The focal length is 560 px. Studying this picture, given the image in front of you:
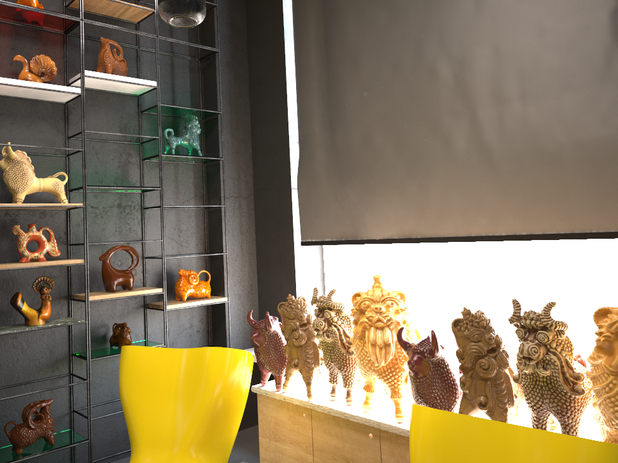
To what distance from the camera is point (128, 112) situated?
148 inches

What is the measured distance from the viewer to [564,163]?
100 inches

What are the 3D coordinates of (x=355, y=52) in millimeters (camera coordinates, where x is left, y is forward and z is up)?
(-291, 3414, 1112)

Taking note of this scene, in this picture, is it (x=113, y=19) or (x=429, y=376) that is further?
(x=113, y=19)

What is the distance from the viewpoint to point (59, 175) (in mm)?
3445

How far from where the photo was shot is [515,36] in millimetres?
2686

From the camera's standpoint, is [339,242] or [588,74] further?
[339,242]

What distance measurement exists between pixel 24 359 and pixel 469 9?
317cm

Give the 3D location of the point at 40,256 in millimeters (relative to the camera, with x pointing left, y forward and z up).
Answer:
(1543, 3214, -144)

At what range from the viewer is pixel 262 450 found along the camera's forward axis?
128 inches

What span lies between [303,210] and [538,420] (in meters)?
2.11

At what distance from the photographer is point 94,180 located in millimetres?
3594

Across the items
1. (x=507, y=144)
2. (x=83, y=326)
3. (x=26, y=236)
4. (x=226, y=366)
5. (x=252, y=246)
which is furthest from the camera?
(x=252, y=246)

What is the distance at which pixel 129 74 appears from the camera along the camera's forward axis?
12.4ft

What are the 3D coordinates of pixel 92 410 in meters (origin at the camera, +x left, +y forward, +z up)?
(1.35, 3.56, -1.11)

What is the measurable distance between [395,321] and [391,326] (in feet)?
0.09

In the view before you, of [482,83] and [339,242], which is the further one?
[339,242]

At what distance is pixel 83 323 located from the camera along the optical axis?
3.26 meters

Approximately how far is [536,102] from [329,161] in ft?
4.59

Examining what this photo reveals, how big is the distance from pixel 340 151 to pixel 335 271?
1033 mm

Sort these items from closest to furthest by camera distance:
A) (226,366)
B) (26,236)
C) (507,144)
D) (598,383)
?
(598,383) < (226,366) < (507,144) < (26,236)

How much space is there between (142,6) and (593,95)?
2.98 metres

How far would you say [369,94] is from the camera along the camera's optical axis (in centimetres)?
336
